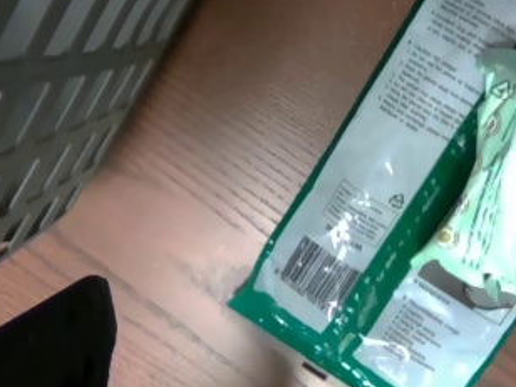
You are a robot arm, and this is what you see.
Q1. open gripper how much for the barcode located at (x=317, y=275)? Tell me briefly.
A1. Width-wise, the barcode located at (x=317, y=275) comes in at 35 millimetres.

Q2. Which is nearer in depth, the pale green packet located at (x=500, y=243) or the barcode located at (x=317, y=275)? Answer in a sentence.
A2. Between the pale green packet located at (x=500, y=243) and the barcode located at (x=317, y=275), the lens is nearest to the pale green packet.

